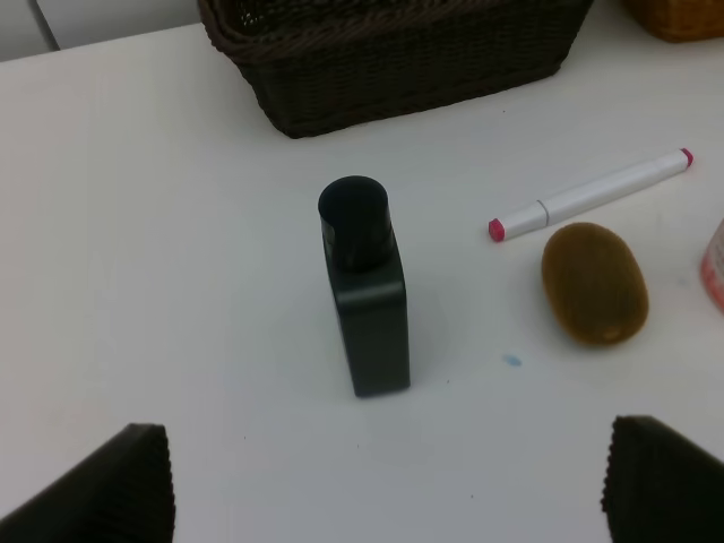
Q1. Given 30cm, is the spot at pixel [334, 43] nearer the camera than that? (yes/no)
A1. no

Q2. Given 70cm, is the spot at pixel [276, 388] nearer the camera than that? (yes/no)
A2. yes

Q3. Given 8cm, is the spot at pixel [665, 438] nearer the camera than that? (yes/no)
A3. no

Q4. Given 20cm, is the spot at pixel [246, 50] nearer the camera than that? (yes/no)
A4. no

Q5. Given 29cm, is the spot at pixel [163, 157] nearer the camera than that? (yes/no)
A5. no

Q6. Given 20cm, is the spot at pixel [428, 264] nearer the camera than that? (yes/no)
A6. no

